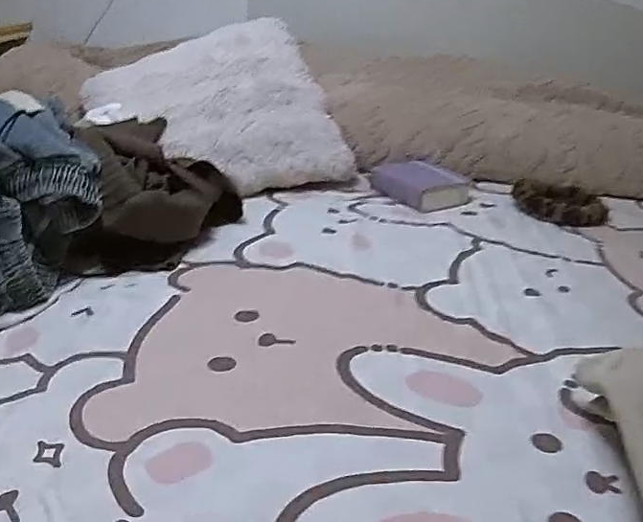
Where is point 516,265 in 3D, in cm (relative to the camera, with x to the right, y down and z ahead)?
(22.8, 0.0, 68.0)

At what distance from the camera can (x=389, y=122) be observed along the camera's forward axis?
1.003 meters

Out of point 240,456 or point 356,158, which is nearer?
point 240,456

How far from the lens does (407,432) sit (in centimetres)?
40.4

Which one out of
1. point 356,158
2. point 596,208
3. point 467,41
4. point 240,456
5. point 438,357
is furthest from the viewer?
point 467,41

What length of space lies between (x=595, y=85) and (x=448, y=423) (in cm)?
97.5

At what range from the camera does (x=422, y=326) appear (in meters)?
0.551

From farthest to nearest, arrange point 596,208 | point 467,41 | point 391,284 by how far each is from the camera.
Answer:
point 467,41
point 596,208
point 391,284

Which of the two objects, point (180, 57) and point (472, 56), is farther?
point (472, 56)

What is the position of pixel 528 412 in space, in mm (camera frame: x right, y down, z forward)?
(160, 113, 428)

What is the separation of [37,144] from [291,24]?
0.788 m

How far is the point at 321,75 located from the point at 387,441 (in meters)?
0.817

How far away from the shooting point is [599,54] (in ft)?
3.889

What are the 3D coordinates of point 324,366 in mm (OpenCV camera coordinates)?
(2, 87, 486)

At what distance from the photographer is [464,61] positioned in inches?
44.10

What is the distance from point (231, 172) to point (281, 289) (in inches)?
12.60

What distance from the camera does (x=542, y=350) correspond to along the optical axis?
51.2cm

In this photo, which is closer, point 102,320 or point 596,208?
point 102,320

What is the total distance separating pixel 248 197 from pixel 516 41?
2.367ft

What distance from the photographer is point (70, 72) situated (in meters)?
1.040

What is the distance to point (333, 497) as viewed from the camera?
34.4 cm

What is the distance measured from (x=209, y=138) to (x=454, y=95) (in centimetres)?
44.9

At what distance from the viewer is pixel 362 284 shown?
626 millimetres
